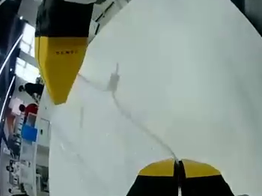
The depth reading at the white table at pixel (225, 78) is 202 millimeters.
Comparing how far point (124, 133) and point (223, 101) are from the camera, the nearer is point (223, 101).
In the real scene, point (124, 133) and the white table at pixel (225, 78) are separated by 238 millimeters, point to point.
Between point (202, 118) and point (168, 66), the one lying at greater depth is point (168, 66).
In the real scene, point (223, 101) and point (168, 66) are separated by 142 millimeters, point to point.
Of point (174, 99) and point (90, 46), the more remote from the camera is point (90, 46).
